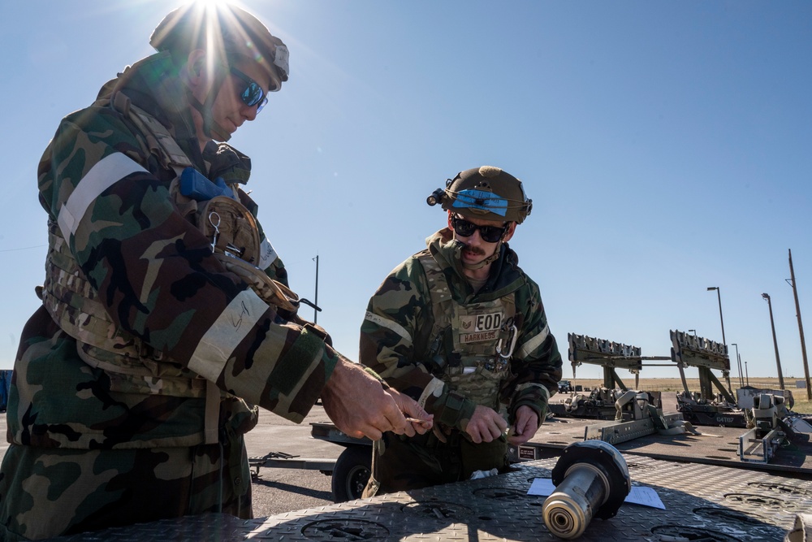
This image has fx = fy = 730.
As far as I can tell, the surface at [219, 89] is 1.5m from the camera.
Along the camera's viewing axis, the blue tape on helmet at pixel [481, 201] is 2.0m out.
Comparing how far the military helmet at pixel [484, 195] and the surface at [131, 310] are from the camera, the farther is the military helmet at pixel [484, 195].
The black sunglasses at pixel [483, 230] are at a depth of 2.0m.
The vector from the black sunglasses at pixel [483, 230] to the military helmet at pixel [484, 195] has a length of 0.1m.
Out of the surface at [221, 103] and the surface at [128, 256], closest to the camera is the surface at [128, 256].
As the crow flies, the blue tape on helmet at pixel [481, 201] to the surface at [219, 89] is 0.8m.
